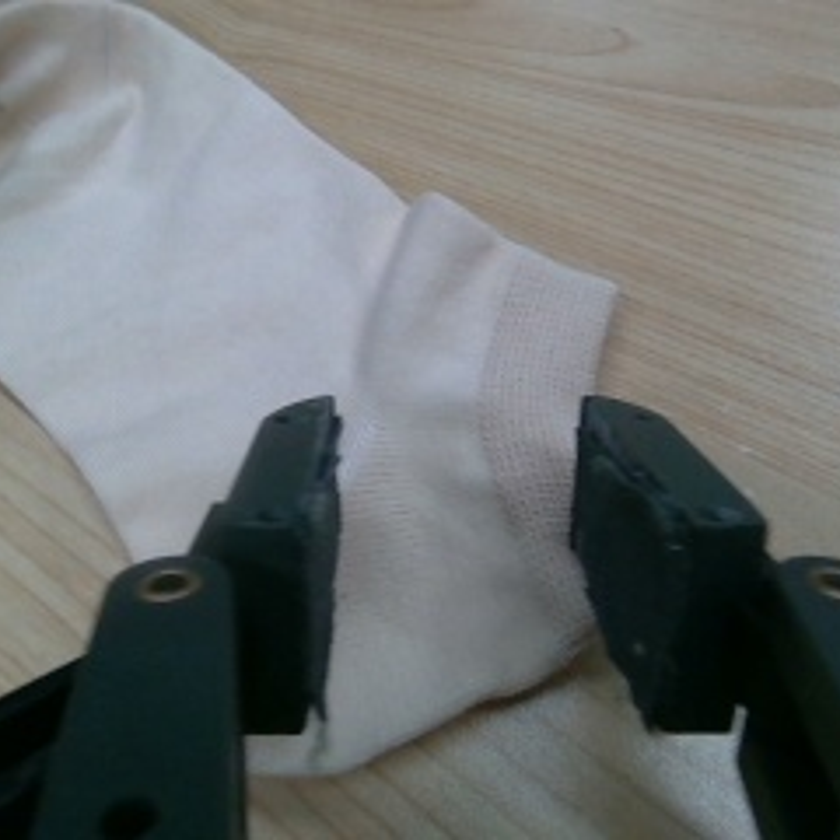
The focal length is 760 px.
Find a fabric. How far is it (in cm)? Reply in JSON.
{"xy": [173, 267], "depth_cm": 15.7}
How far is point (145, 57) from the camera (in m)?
0.18
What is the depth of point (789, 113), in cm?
16.0
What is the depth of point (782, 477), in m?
0.12
